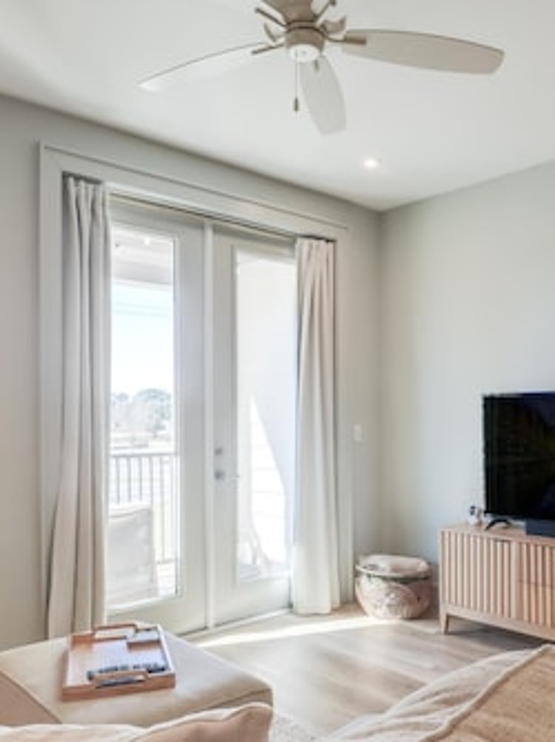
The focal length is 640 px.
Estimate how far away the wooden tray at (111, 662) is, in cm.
192.1
